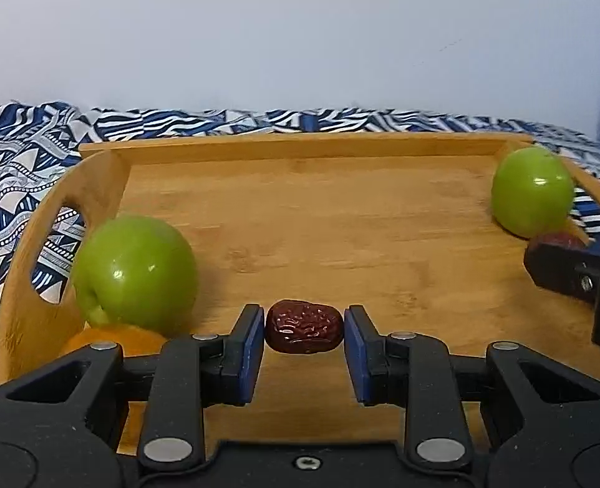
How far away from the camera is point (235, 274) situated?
246 mm

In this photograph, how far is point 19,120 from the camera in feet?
1.501

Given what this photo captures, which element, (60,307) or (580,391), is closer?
(580,391)

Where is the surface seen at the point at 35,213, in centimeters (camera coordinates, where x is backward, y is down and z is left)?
(-22.6, -1.4, 14.5)

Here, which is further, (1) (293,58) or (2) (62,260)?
(1) (293,58)

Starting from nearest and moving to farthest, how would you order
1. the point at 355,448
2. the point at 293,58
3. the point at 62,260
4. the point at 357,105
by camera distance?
1. the point at 355,448
2. the point at 62,260
3. the point at 293,58
4. the point at 357,105

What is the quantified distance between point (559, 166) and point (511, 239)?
56 millimetres

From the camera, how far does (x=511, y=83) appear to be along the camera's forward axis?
523mm

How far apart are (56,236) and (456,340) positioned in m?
0.248

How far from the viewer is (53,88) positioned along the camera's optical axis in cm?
46.8

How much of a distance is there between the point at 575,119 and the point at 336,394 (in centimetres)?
58.1

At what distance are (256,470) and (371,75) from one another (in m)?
0.505

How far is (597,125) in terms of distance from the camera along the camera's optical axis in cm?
57.3

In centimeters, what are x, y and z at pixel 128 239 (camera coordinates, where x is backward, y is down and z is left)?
(-18.2, -0.1, 7.0)

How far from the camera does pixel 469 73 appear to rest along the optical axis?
51.1 cm

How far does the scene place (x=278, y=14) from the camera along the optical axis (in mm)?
451

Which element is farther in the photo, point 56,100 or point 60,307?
point 56,100

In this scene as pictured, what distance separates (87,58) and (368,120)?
0.320m

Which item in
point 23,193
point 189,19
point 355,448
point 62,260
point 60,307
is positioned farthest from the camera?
point 189,19

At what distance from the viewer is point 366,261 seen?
258 mm

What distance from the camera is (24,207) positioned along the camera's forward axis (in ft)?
0.967

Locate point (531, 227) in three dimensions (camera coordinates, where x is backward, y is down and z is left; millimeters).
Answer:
(-265, -8, -144)

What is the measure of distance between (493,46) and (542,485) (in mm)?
554
